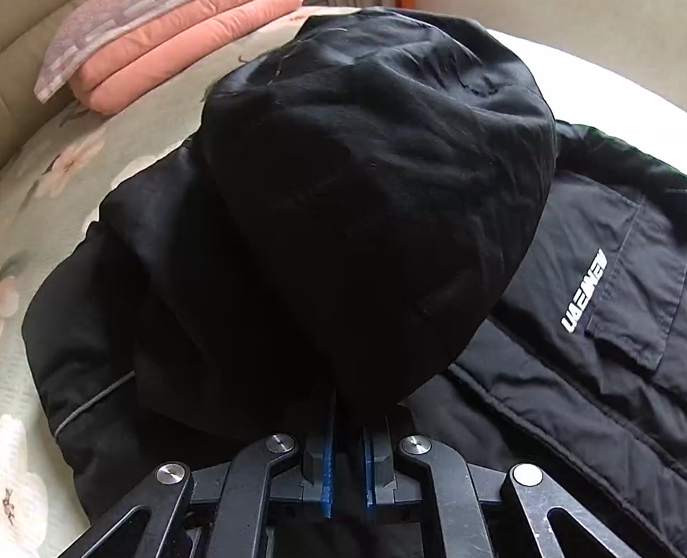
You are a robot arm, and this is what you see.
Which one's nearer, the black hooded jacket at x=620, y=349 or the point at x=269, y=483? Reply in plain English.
Between the black hooded jacket at x=620, y=349 and the point at x=269, y=483, the one closer to the camera is the point at x=269, y=483.
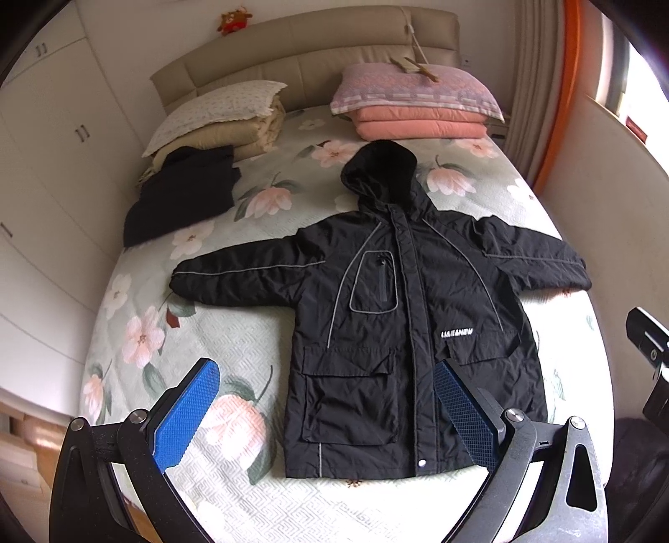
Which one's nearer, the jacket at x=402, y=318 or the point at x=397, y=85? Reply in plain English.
Between the jacket at x=402, y=318 and the point at x=397, y=85, the one closer to the camera is the jacket at x=402, y=318.
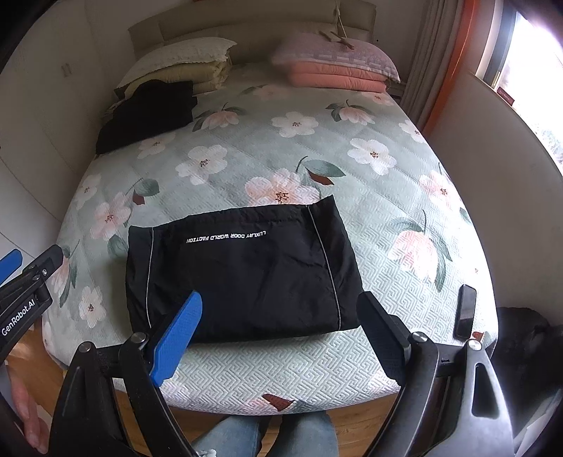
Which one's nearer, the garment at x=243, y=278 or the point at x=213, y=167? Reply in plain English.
Between the garment at x=243, y=278 and the point at x=213, y=167, the one closer to the camera is the garment at x=243, y=278.
